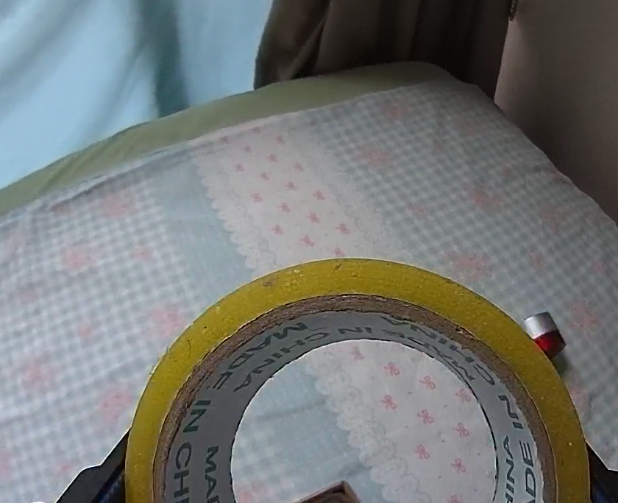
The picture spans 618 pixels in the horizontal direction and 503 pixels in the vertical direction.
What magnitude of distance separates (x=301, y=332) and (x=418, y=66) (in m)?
0.842

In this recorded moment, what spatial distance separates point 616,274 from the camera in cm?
52.7

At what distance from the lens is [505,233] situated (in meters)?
0.565

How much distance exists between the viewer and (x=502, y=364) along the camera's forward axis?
8.0 centimetres

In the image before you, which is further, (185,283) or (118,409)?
(185,283)

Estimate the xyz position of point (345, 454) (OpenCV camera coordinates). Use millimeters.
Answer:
(33, 196, 409)

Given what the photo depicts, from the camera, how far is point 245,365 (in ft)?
0.321

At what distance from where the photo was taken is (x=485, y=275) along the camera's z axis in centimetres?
52.8

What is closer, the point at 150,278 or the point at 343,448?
the point at 343,448

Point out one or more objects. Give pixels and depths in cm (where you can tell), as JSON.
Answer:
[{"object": "yellow tape roll", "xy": [170, 435], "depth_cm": 8.5}, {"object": "checked bedspread", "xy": [26, 361], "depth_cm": 45.2}, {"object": "silver lid", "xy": [541, 327]}]

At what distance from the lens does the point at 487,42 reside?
32.27 inches

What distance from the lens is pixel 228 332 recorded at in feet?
0.288

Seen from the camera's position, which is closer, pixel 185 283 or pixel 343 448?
pixel 343 448

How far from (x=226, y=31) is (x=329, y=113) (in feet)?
1.178

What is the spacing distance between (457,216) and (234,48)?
0.613 m

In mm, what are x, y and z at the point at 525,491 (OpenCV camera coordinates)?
(47, 53, 82)

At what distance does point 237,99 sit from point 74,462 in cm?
58.8

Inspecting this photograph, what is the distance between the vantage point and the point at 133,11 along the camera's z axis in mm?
723
